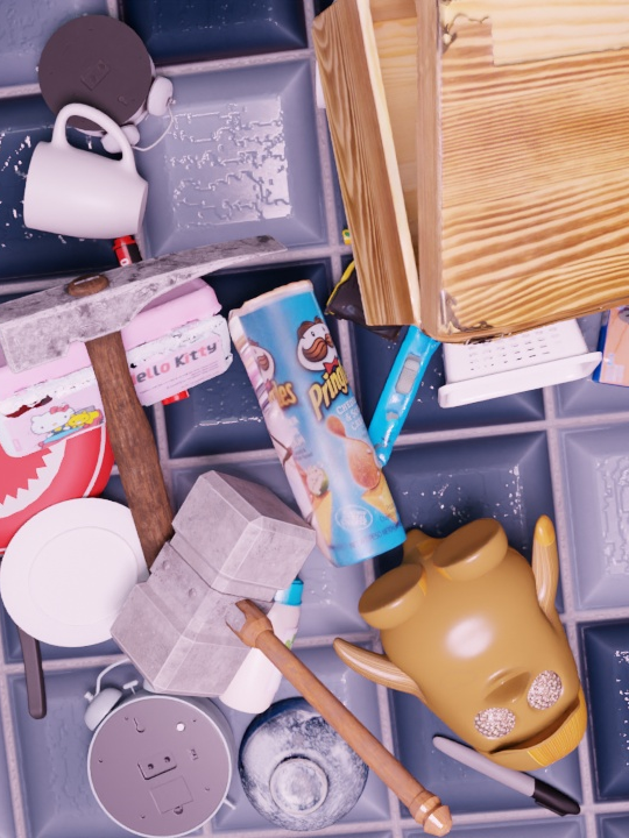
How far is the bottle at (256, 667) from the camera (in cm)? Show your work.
Opposite edges: (302, 581), (232, 709)
Physical span parallel to the image plane ≈ 12.4 cm
Span in the image = √((302 − 232)² + (709 − 581)²) = 146 px
Focal length ≈ 1070 px
Distance from the camera = focal length × physical span ÷ span in the image = 1070 × 12.4 ÷ 146 = 90.9 cm
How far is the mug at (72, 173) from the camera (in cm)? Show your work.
Opposite edges: (83, 103), (83, 238)
Physical span parallel to the image plane ≈ 11.1 cm
Span in the image = 238 − 103 = 135 px
Distance from the camera = focal length × physical span ÷ span in the image = 1070 × 11.1 ÷ 135 = 88.0 cm
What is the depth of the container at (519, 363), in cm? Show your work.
Opposite edges: (438, 389), (601, 357)
Physical span parallel to the image plane ≈ 13.5 cm
Span in the image = √((601 − 438)² + (389 − 357)²) = 166 px
Distance from the camera = focal length × physical span ÷ span in the image = 1070 × 13.5 ÷ 166 = 87.0 cm
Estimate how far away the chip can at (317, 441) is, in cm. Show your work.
Opposite edges: (265, 293), (370, 559)
Physical span parallel to the image plane ≈ 23.5 cm
Span in the image = √((370 − 265)² + (559 − 293)²) = 286 px
Distance from the camera = focal length × physical span ÷ span in the image = 1070 × 23.5 ÷ 286 = 87.9 cm
